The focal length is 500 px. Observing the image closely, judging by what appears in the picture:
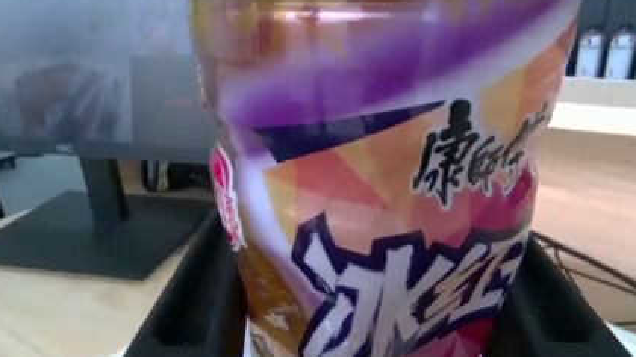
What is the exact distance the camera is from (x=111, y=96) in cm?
51.6

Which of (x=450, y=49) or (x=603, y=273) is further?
(x=603, y=273)

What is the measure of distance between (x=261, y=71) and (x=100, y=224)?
0.584 m

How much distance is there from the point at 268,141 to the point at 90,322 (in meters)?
0.431

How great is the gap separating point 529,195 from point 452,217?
0.054 ft

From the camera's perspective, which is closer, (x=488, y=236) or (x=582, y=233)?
(x=488, y=236)

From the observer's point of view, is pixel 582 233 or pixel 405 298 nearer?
pixel 405 298

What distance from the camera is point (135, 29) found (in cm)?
50.4

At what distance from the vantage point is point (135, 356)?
77mm

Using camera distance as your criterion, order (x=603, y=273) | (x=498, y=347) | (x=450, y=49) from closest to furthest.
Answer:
(x=450, y=49) < (x=498, y=347) < (x=603, y=273)

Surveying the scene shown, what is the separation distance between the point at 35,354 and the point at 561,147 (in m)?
0.492

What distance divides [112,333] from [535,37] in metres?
0.431

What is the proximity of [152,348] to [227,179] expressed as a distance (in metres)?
0.030

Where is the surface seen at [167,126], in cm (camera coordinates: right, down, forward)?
(-15.1, -5.1, 50.4)

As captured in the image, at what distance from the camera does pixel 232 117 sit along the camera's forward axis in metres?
0.070

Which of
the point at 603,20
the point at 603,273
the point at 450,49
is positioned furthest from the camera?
the point at 603,20

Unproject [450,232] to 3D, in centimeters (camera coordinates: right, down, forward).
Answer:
(1.9, 0.8, 7.1)

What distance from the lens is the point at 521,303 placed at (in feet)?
0.281

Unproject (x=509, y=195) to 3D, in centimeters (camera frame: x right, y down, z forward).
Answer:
(2.8, 0.3, 7.3)

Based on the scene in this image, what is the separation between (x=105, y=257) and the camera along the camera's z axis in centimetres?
51.7

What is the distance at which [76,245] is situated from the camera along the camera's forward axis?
54.4 cm

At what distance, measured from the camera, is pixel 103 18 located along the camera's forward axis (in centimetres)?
51.0

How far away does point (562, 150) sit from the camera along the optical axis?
1.546ft
